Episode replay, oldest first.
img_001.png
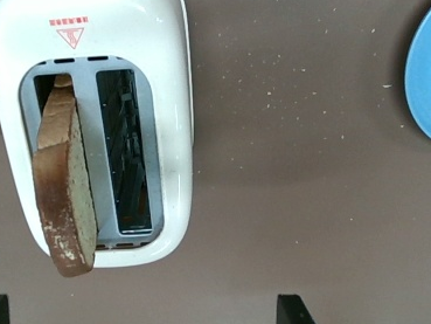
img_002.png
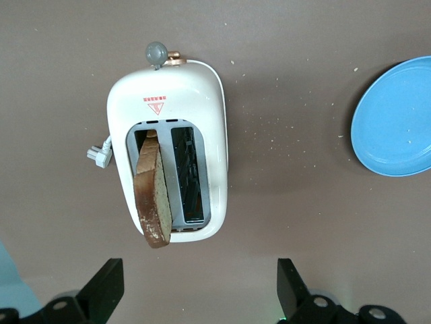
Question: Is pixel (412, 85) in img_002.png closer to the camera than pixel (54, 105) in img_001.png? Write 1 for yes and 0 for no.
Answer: 0

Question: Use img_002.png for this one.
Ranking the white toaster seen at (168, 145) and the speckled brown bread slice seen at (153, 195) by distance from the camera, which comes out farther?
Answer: The white toaster

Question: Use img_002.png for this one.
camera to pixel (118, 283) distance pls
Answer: Approximately 0.144 m

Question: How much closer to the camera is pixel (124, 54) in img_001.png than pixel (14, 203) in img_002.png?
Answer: 0.241 m

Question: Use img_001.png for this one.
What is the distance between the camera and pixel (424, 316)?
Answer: Approximately 0.626 m

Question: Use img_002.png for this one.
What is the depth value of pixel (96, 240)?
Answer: Approximately 0.556 m

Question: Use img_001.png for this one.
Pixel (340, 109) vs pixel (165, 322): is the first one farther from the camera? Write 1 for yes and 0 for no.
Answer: 0

